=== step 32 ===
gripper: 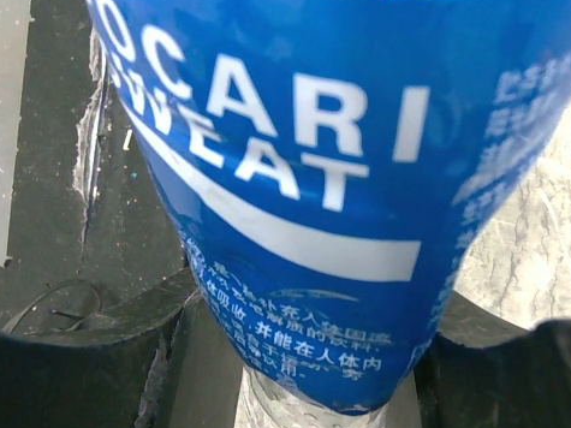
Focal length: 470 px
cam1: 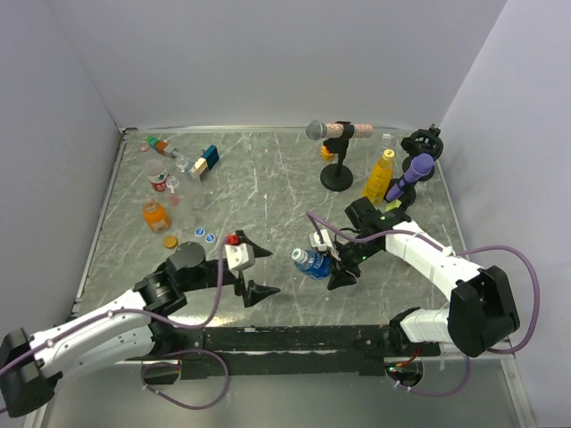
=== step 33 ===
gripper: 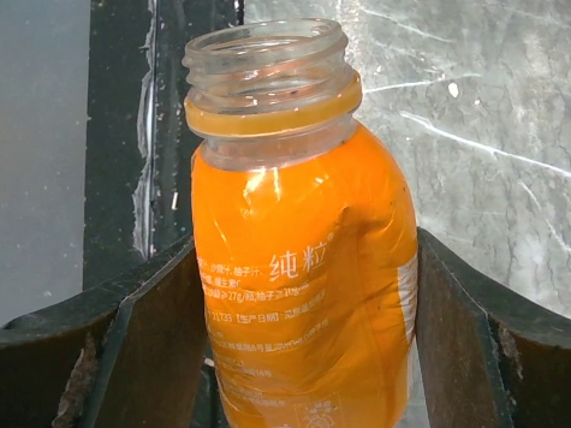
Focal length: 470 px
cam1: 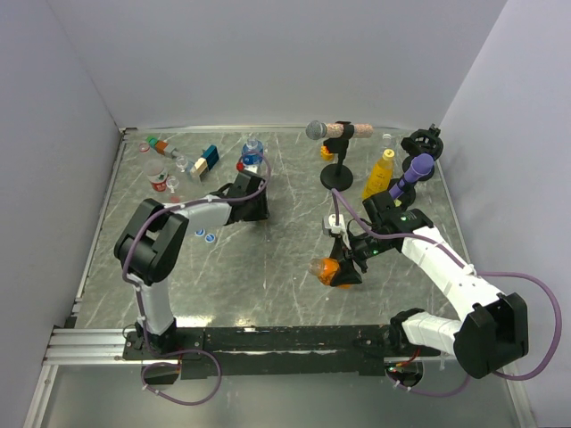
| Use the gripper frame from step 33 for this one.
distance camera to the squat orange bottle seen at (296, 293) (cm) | 10.0 |
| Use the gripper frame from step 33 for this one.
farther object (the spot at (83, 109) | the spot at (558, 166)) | spot at (83, 109) |
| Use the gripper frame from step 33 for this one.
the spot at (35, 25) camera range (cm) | 36.3 |
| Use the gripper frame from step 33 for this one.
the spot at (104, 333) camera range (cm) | 8.0 |
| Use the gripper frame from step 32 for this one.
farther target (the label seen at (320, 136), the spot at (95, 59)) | spot at (95, 59) |
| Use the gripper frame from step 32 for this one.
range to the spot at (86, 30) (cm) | 26.5 |
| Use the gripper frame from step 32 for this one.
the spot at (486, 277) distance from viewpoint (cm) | 21.8 |
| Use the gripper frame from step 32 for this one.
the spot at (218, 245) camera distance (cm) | 6.3 |
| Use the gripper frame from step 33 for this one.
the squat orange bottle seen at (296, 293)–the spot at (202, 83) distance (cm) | 4.7 |
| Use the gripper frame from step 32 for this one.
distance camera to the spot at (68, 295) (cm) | 28.7 |
